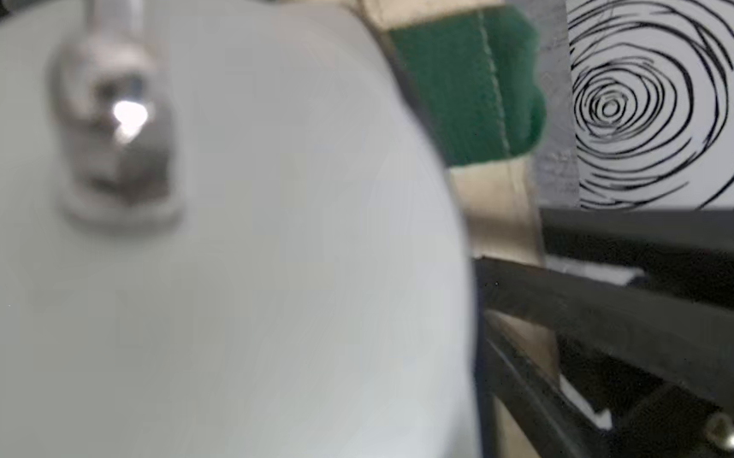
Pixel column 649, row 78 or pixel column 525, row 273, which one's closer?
pixel column 525, row 273
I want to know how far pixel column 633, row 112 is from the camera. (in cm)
81cm
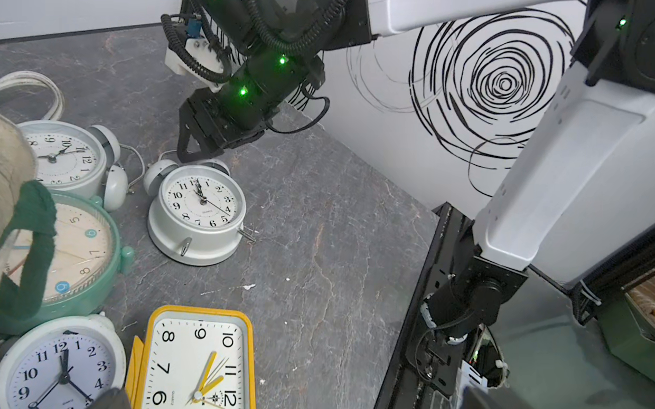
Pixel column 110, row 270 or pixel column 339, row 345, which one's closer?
pixel column 110, row 270
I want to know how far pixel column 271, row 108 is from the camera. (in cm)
39cm
